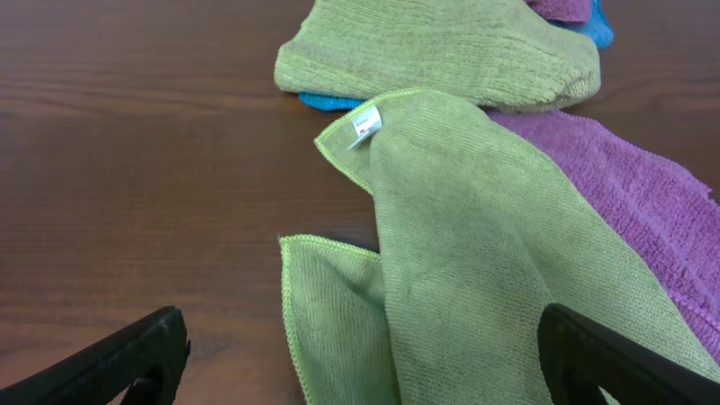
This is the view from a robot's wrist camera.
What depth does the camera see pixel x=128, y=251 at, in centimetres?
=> Seen from the camera, pixel x=128, y=251 lies at a depth of 22.3 centimetres.
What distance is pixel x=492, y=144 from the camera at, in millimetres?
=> From where the picture was taken, pixel x=492, y=144 is about 220 millimetres away.
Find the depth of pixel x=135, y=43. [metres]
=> The z-distance from the camera to pixel x=135, y=43 is 0.348 metres.
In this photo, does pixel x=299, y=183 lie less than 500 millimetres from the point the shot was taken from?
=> yep
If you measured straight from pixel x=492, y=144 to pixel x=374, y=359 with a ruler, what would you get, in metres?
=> The segment joining pixel x=492, y=144 and pixel x=374, y=359 has a length of 0.140 metres.
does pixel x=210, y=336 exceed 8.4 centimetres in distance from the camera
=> yep
